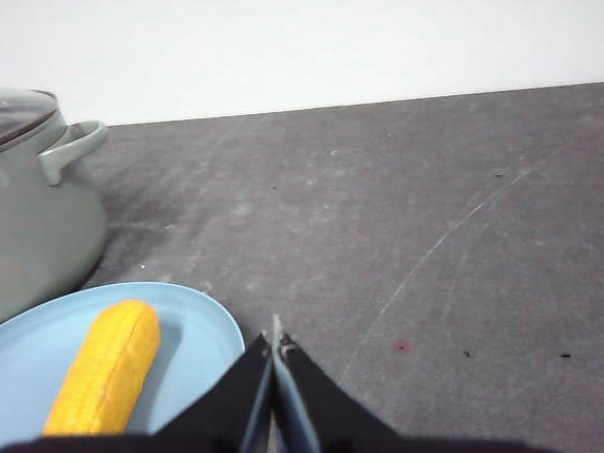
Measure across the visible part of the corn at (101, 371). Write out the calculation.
Physical size ≈ 4.0 cm
Endpoints: (74, 360), (140, 389)
Size in pixels = √((140 - 74)² + (389 - 360)²) = 72 px
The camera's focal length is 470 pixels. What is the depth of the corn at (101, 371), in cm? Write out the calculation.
Distance = focal length × physical size / size in pixels = 470 × 4.0 / 72 = 26.1 cm
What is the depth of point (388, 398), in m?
0.262
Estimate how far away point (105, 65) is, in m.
0.771
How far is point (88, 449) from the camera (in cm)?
5.5
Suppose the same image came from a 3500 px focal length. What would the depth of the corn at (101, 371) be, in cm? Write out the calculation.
Distance = focal length × physical size / size in pixels = 3500 × 4.0 / 72 = 194.4 cm
